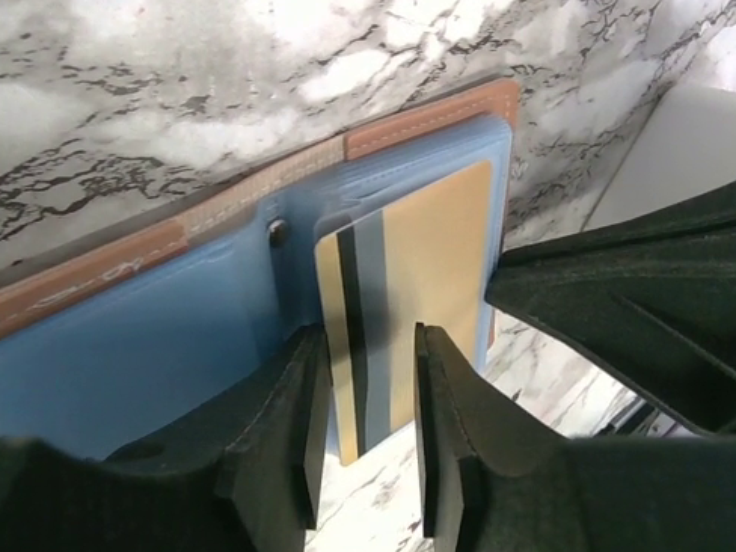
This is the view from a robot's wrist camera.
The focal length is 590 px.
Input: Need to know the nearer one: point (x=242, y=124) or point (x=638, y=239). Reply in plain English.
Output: Of point (x=242, y=124) and point (x=638, y=239), the shallower in depth is point (x=242, y=124).
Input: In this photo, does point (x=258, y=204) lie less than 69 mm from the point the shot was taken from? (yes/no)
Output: no
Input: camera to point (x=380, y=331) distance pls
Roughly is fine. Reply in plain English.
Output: Point (x=380, y=331) sits 154 mm from the camera.
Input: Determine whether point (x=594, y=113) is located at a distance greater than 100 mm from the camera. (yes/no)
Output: yes
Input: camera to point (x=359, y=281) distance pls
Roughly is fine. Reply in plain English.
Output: Relative to the camera, point (x=359, y=281) sits at a depth of 140 mm.
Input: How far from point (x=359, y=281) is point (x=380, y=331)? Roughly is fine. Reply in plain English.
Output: Taking depth into account, point (x=380, y=331) and point (x=359, y=281) are 20 mm apart.
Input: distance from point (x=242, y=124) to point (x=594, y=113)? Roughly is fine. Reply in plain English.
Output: A string stretched from point (x=242, y=124) to point (x=594, y=113) would measure 145 mm.
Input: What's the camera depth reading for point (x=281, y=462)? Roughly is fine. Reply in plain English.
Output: The distance from the camera to point (x=281, y=462) is 90 mm.
